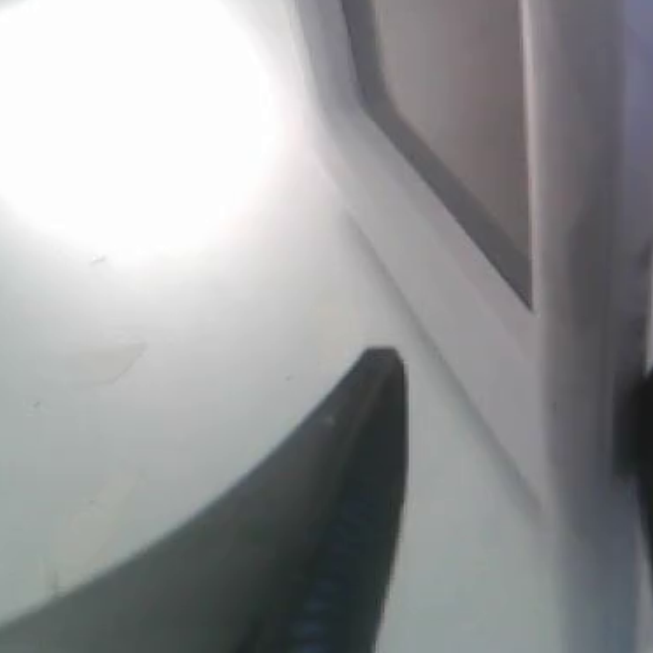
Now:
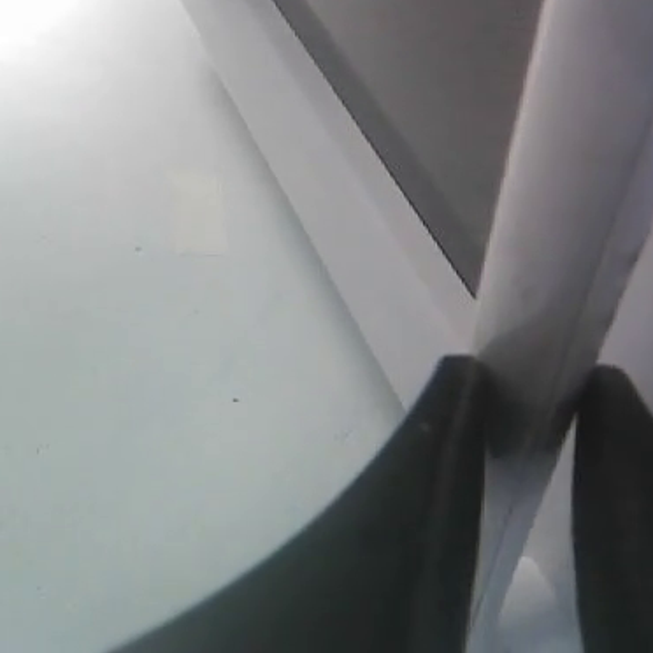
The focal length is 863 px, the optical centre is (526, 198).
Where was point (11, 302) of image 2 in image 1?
[145, 440]
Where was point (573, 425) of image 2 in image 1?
on the gripper
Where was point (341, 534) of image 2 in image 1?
on the gripper
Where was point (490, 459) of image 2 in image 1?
moved
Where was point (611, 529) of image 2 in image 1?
on the gripper
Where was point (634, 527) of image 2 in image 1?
on the gripper
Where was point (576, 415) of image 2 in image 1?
on the gripper
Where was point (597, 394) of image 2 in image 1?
on the gripper
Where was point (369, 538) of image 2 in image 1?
on the gripper
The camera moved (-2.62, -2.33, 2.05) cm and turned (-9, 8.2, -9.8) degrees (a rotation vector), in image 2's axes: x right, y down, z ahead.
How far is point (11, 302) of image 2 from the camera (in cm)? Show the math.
Same point in image 1: (145, 440)
Lens distortion: small
With the camera's turn undone = (145, 440) rotated by (9, -8.2, 9.8) degrees = (-28, 231)
Disparity in y = 231 - 302 = -71 px
Pixels from centre = 231 - 198 = 33 px
Depth = (focal length * move down - pixels from centre * move ahead) / disparity = (863 * (-2.33) - 33 * 2.05) / (-71) = (-2010.79 - 67.65) / (-71) = -2078.44 / (-71) = 29.3 cm
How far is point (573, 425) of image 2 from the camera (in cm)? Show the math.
Same point in image 1: it moves with the camera, so can't triangulate
Depth by eye: about 10.9 cm
